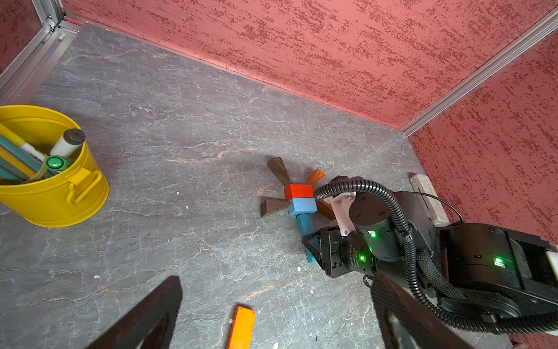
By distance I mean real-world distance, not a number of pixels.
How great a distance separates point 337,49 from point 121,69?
0.543 m

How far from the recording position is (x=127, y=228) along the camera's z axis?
0.291 metres

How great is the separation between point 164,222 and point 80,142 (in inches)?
6.04

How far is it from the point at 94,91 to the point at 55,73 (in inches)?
2.51

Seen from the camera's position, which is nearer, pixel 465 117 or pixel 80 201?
pixel 80 201

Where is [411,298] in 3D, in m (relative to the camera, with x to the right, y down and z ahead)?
(0.052, 0.045, 0.075)

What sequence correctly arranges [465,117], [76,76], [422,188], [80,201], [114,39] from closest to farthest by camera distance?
1. [80,201]
2. [76,76]
3. [114,39]
4. [422,188]
5. [465,117]

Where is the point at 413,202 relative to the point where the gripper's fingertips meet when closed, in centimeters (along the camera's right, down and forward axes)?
(14.6, -2.0, 11.4)

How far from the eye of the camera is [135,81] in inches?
16.36

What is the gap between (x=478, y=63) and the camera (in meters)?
0.668

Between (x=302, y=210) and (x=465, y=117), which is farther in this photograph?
(x=465, y=117)

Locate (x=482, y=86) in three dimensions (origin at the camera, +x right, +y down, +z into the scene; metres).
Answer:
(0.730, -0.289, 0.695)

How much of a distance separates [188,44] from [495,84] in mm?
990

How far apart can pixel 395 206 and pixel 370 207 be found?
44mm

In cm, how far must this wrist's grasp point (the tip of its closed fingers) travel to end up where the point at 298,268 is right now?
30.9

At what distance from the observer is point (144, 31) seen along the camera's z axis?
488mm

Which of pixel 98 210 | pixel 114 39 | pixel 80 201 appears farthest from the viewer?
pixel 114 39

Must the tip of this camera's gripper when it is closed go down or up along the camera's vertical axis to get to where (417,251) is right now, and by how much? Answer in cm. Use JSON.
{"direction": "down", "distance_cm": 2.6}

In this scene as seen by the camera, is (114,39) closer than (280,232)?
No

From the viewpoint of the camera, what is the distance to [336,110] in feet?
2.327

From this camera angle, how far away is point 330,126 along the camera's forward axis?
0.653 meters

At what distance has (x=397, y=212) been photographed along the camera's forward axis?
18.8cm

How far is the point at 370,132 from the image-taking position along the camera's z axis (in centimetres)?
75.1

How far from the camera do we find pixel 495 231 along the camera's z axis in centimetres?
20.7

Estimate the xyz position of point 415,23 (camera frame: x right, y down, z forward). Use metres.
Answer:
(0.378, -0.382, 0.533)

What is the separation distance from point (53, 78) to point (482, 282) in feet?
2.160

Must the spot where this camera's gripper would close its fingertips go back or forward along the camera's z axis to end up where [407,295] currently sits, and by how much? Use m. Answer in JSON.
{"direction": "back", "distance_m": 0.018}
